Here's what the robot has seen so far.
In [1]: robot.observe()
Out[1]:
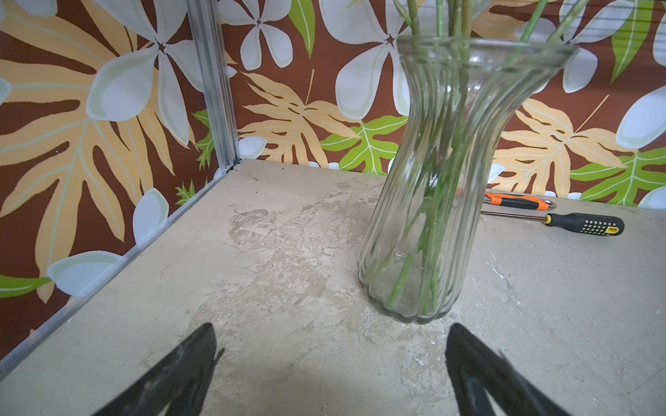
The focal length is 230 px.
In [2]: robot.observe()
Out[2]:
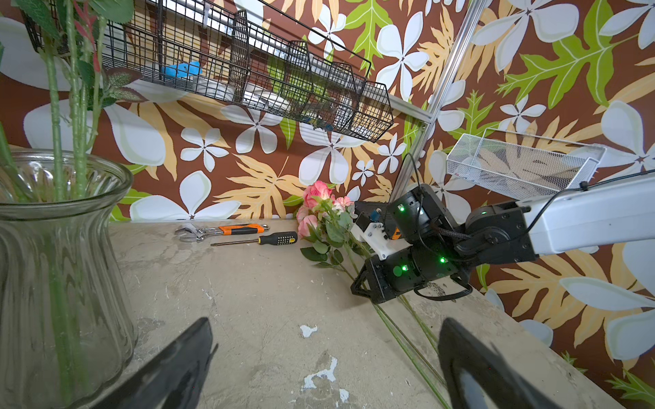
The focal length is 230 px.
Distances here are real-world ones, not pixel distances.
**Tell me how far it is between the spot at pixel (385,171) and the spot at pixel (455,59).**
16.3in

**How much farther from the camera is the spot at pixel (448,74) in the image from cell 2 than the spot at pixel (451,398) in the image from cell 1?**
23.9in

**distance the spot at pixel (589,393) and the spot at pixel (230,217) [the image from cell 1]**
16.0in

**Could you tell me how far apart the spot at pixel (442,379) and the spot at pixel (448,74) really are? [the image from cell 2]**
32.8in

